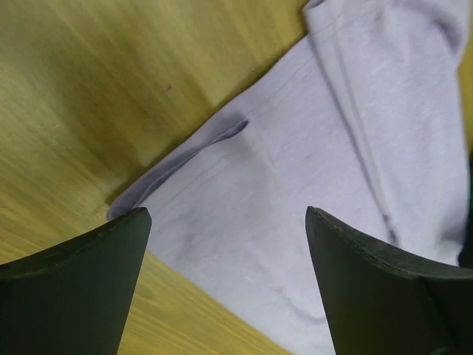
### Is the cloth at pixel (349, 129) left or right of the robot hand?
right

### how far do I still have to push forward to be even with the cloth at pixel (349, 129)
(in cm) Leave out the unit.
8.7

